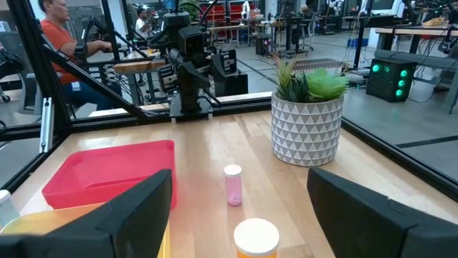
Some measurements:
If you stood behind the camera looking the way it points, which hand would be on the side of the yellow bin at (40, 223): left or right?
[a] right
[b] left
[b] left
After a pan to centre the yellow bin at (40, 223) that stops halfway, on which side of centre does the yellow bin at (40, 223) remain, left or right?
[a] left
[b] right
[a] left
